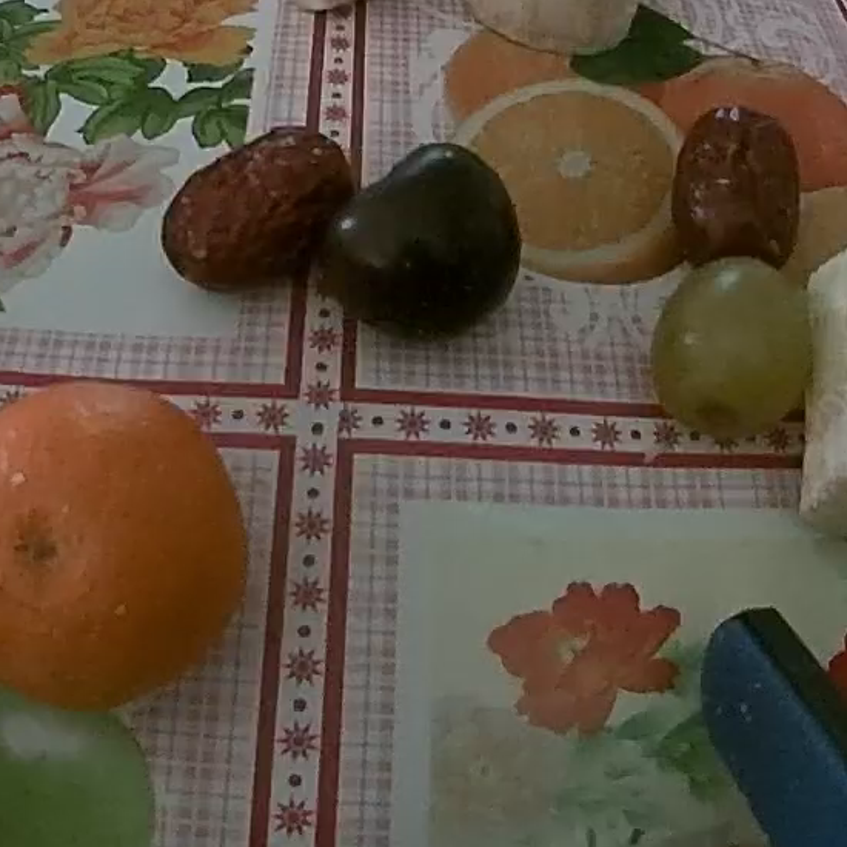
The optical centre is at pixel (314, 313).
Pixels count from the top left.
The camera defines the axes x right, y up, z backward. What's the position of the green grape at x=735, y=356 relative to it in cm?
(5.8, -0.2, -11.8)

